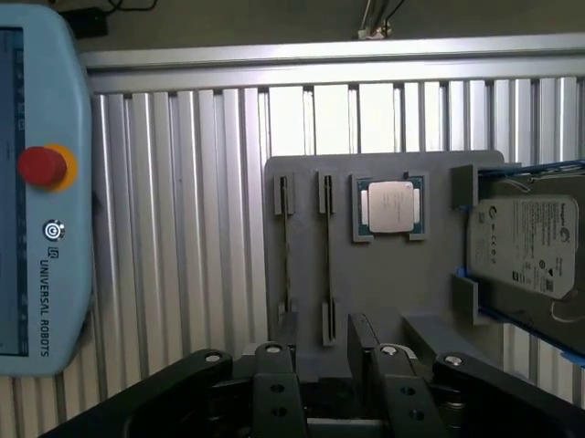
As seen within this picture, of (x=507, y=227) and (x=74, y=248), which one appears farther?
(x=74, y=248)

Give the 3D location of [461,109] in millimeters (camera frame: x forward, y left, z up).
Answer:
(316, -150, 100)

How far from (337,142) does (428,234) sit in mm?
110

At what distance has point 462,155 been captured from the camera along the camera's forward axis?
310mm

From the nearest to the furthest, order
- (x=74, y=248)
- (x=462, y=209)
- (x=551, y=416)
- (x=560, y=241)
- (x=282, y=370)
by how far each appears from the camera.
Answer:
(x=551, y=416)
(x=282, y=370)
(x=560, y=241)
(x=74, y=248)
(x=462, y=209)

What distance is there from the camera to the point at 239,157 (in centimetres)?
32.0

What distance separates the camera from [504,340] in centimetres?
32.6

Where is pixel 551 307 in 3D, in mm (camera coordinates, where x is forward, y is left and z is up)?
(210, -154, -50)

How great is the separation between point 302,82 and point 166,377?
280 millimetres

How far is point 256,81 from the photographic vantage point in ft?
1.04

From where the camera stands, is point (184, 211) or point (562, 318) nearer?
point (562, 318)

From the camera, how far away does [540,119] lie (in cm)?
31.6

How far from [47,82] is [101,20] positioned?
44.43 inches

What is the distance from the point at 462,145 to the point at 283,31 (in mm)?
1000

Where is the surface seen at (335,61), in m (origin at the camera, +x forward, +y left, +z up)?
(0.317, -0.039, 0.143)

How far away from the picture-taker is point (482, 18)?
1080mm

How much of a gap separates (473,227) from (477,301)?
60mm

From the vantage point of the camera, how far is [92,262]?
29.4cm

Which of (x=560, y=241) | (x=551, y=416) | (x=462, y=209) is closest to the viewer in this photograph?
(x=551, y=416)

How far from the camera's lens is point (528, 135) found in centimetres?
31.6

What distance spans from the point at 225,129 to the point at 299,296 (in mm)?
162

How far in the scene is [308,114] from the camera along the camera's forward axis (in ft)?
1.05

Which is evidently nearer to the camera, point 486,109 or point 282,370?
point 282,370
